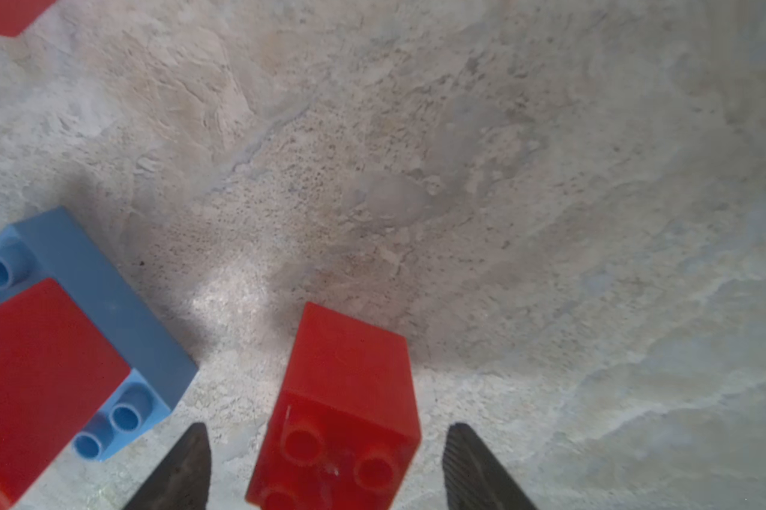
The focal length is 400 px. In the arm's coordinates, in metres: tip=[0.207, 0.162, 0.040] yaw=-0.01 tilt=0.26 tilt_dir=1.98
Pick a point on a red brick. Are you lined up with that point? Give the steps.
Red brick: pixel (343, 427)
Where the gripper would land: (332, 438)
Error right in the image ≈ 0.003 m
Error up in the image ≈ 0.009 m
Image right, in the arm's axes = (cos(yaw), sin(yaw)) = (cos(-0.01), sin(-0.01)) = (1.000, -0.010)
Image up, in the arm's axes = (-sin(yaw), cos(yaw)) = (0.010, 1.000)
Move = error right × image right + error up × image up = 0.003 × (1.000, -0.010) + 0.009 × (0.010, 1.000) = (0.003, 0.009) m
New position = tip + move = (0.207, 0.162) + (0.003, 0.009) = (0.210, 0.171) m
Distance to move = √(0.003² + 0.009²) = 0.009 m
Lined up (within 0.02 m)? 0.009 < 0.02, so yes
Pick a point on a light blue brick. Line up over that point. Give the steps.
Light blue brick: pixel (120, 302)
Where the gripper would land: (332, 438)
Error right in the image ≈ -0.065 m
Error up in the image ≈ 0.018 m
Image right, in the arm's axes = (cos(yaw), sin(yaw)) = (cos(-0.01), sin(-0.01)) = (1.000, -0.010)
Image up, in the arm's axes = (-sin(yaw), cos(yaw)) = (0.010, 1.000)
Move = error right × image right + error up × image up = -0.065 × (1.000, -0.010) + 0.018 × (0.010, 1.000) = (-0.065, 0.019) m
New position = tip + move = (0.207, 0.162) + (-0.065, 0.019) = (0.142, 0.181) m
Distance to move = √((-0.065)² + 0.019²) = 0.068 m
Lined up already (within 0.02 m)? 0.068 ≥ 0.02, so no
